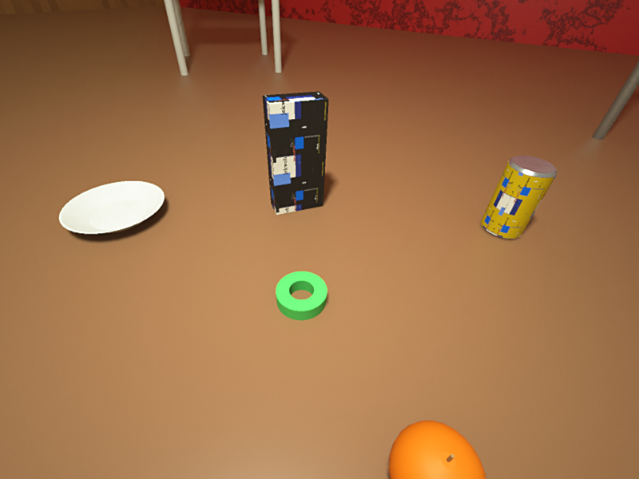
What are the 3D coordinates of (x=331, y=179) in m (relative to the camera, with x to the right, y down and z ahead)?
(0.024, -0.126, 0.652)

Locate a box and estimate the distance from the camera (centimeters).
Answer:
[295,149], 48.4 centimeters

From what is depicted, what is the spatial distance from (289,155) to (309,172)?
0.049 metres

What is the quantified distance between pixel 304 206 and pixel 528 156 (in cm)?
36.4

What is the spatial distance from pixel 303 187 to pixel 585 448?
0.463 m

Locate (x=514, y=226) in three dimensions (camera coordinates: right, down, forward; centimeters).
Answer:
(31.2, -2.1, 49.8)

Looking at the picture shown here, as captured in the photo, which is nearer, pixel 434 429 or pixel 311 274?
pixel 434 429

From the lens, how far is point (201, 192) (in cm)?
59.5

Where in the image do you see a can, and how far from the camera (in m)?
(517, 195), 0.468 m

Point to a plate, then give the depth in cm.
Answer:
(112, 207), 54.1 cm

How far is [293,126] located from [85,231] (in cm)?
34.5

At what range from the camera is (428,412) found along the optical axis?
0.308 meters

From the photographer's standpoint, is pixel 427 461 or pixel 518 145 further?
pixel 518 145

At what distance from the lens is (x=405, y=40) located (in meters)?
2.155

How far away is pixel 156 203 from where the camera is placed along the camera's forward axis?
535 millimetres

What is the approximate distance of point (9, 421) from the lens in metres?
0.289

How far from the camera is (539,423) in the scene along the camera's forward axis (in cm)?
30.3

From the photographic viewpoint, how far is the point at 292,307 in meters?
0.375

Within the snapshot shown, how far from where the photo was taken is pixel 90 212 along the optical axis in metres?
0.525

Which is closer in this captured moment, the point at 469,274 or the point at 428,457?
the point at 428,457
